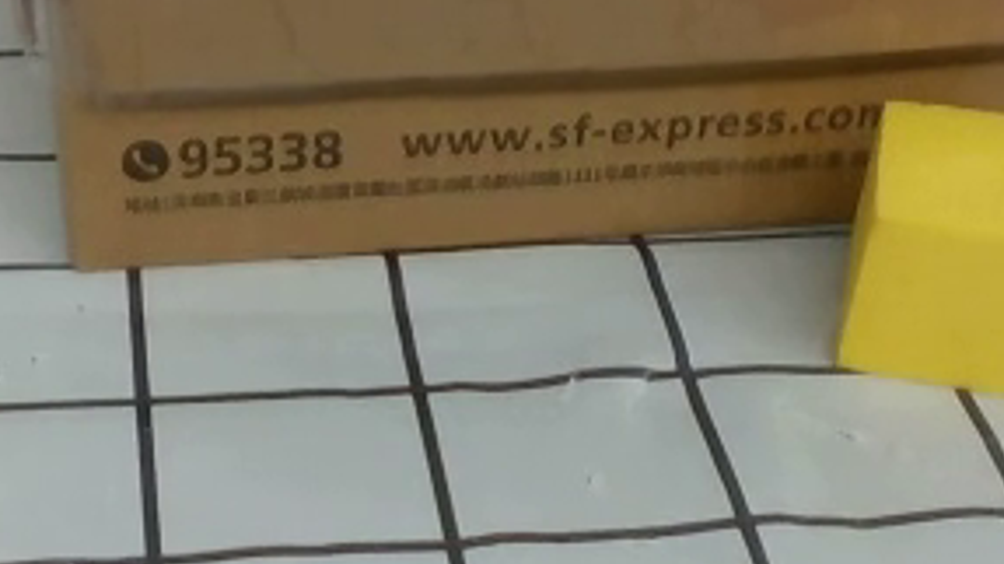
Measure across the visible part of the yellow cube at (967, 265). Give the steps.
Physical size ~ 4.7 cm
Endpoints: (949, 382), (992, 116)
Size in the image = sqrt((992 - 949)**2 + (382 - 116)**2) = 269 px
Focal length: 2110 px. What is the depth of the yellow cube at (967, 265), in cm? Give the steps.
Distance = focal length * physical size / size in the image = 2110 * 4.7 / 269 = 36.9 cm
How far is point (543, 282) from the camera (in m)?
0.394
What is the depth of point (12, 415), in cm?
36.2
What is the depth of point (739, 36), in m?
0.375
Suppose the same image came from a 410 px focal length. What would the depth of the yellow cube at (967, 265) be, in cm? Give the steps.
Distance = focal length * physical size / size in the image = 410 * 4.7 / 269 = 7.2 cm
